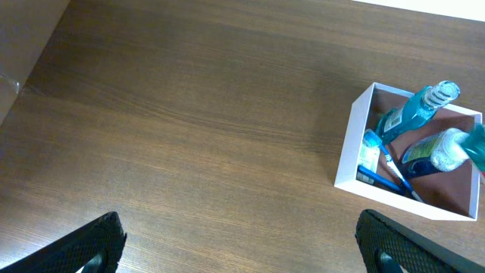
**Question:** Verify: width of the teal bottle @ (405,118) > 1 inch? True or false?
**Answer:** true

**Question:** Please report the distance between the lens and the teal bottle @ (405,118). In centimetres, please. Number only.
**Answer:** 41.2

